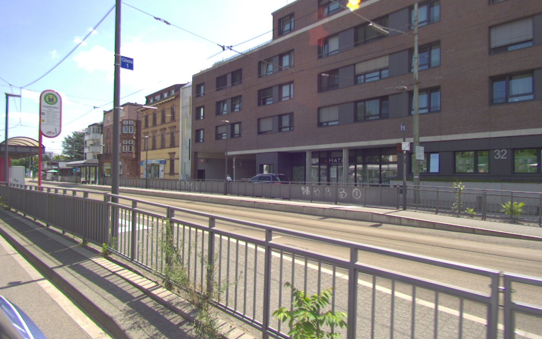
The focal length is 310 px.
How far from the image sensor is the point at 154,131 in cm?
4964

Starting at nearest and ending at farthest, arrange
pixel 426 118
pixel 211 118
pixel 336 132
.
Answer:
pixel 426 118 < pixel 336 132 < pixel 211 118

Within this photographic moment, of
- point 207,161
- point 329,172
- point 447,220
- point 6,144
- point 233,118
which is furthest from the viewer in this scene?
point 207,161

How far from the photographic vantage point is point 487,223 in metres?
9.09

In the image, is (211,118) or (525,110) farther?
(211,118)

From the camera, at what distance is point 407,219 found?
9.88 meters

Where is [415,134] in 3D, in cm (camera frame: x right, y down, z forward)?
(831, -197, 1799)

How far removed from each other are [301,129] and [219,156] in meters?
18.9

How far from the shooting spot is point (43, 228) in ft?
24.1

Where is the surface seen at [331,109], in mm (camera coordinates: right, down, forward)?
(5064, -4924, 26226)

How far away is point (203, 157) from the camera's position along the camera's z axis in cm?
4212

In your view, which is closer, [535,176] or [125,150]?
[535,176]

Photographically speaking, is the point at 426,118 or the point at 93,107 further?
the point at 426,118

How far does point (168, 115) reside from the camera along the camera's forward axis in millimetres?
46515

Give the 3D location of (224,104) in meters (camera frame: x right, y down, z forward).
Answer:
(-5.57, -7.62, 37.45)

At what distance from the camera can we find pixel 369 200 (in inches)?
519

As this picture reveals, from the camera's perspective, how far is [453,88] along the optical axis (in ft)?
64.2

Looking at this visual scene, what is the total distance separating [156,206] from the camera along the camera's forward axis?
631 inches

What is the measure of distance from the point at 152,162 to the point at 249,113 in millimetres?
24110

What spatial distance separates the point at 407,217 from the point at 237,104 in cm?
2825

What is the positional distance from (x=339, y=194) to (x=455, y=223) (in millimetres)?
5734

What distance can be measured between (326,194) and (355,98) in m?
12.2

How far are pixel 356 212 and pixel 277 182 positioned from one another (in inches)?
254
